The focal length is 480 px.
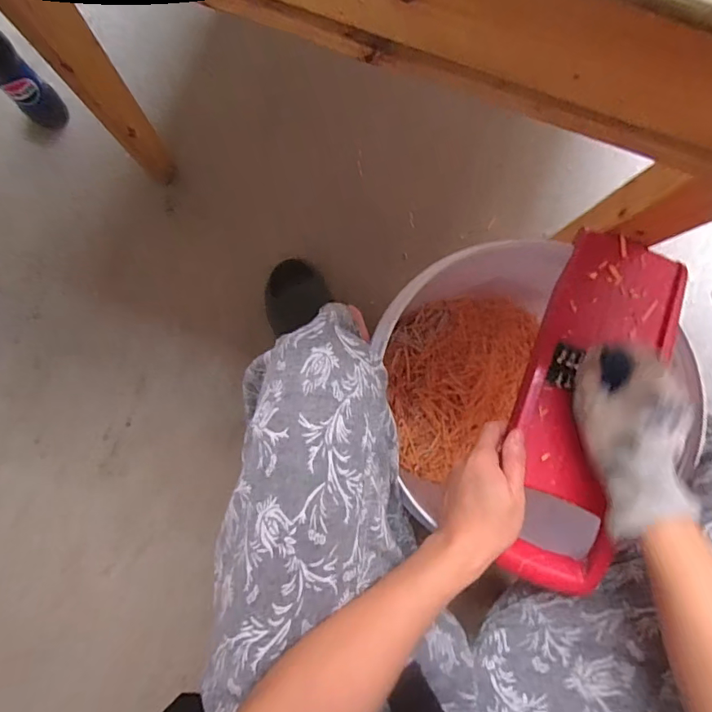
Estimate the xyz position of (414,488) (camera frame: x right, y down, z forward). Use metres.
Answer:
(0.085, 0.192, 0.715)

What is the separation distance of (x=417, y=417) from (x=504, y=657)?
11.86 inches

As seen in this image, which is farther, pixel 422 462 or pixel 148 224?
pixel 148 224

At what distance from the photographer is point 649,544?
1.162 feet

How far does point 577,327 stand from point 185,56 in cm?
74.4

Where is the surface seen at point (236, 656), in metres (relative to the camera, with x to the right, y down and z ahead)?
(-0.088, 0.218, 0.356)

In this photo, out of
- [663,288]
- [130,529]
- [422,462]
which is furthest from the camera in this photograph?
[130,529]

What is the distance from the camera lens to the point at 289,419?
0.34 metres

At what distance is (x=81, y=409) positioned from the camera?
0.74 meters

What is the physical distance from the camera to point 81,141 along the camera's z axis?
73.8 centimetres

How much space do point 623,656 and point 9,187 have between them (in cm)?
98.7

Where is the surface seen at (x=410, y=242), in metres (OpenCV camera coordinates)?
(0.091, -0.190, 0.791)

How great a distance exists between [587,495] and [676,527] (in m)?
0.07

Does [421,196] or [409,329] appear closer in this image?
[409,329]

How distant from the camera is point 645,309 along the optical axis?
43.6 centimetres

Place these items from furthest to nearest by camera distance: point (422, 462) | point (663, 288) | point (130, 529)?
1. point (130, 529)
2. point (422, 462)
3. point (663, 288)

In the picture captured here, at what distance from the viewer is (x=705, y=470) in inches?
16.81

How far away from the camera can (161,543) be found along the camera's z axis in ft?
2.43

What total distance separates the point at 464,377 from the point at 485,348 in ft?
0.15

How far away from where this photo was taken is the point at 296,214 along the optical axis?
788 mm

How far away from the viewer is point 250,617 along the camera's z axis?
1.153 ft

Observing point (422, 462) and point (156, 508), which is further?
point (156, 508)

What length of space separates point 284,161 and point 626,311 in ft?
1.89
